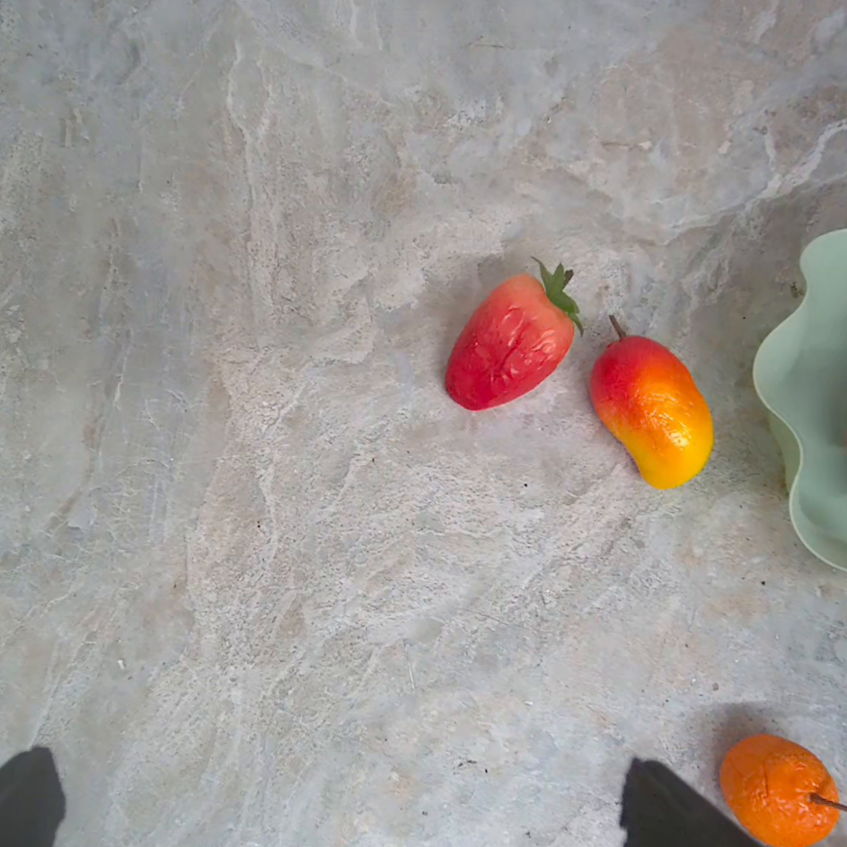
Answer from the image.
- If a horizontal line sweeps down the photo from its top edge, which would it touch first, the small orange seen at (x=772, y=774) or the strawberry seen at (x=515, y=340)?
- the strawberry
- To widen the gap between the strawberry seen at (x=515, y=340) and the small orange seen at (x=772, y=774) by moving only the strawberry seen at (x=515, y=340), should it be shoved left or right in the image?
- left
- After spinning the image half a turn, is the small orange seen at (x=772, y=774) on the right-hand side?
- no
